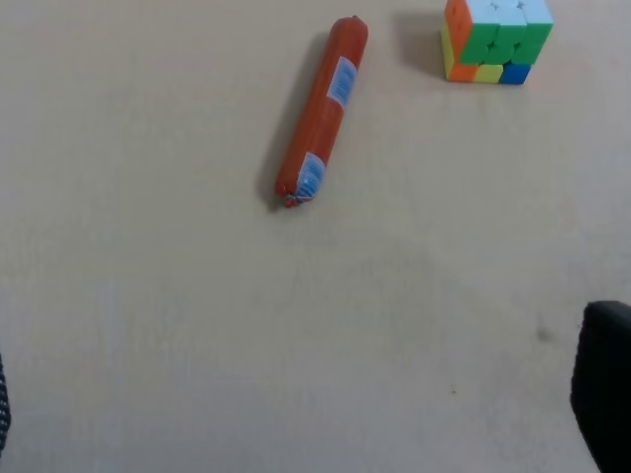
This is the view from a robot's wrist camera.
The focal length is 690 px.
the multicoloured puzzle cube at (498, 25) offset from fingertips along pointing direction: 36 centimetres
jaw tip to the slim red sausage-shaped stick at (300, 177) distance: 30 centimetres
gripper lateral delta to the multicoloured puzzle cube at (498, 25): right: 15 centimetres
